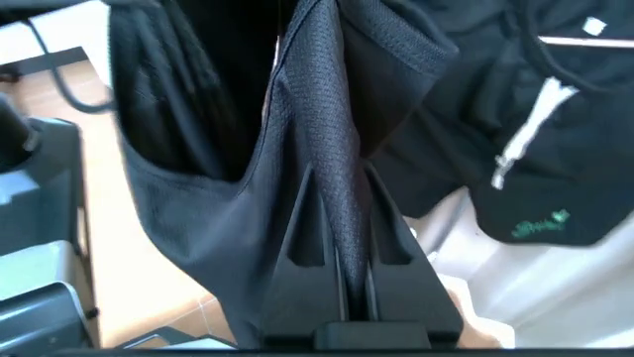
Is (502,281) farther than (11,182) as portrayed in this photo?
Yes

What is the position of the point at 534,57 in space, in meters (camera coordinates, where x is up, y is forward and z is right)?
(0.128, 0.324, 0.228)

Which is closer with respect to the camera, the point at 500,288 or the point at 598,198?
the point at 598,198

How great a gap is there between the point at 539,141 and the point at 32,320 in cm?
58.8

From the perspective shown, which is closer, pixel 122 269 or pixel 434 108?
pixel 434 108

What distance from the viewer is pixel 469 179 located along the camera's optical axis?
1.577ft

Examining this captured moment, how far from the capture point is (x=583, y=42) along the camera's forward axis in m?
0.353

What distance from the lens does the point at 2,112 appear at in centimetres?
34.7

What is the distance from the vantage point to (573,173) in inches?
17.09

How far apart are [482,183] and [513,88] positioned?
16.0 centimetres

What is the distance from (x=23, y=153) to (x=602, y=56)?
2.246 ft

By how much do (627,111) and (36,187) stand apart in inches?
26.37

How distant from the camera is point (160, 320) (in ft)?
3.265

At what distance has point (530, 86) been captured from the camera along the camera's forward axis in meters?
0.347

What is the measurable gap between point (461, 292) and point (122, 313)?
1.121 metres

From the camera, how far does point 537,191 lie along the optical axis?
1.580 ft

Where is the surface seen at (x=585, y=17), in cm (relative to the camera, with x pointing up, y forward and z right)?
(18.1, 34.5, 30.0)

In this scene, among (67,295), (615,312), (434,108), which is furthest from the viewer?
(615,312)

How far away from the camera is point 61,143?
0.406m

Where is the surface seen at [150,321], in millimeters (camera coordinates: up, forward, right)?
(-445, 992, -520)

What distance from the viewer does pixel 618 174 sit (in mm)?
434

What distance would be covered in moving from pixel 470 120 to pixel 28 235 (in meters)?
0.538

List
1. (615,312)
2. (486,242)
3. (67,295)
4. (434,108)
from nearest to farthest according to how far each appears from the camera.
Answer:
1. (67,295)
2. (434,108)
3. (615,312)
4. (486,242)
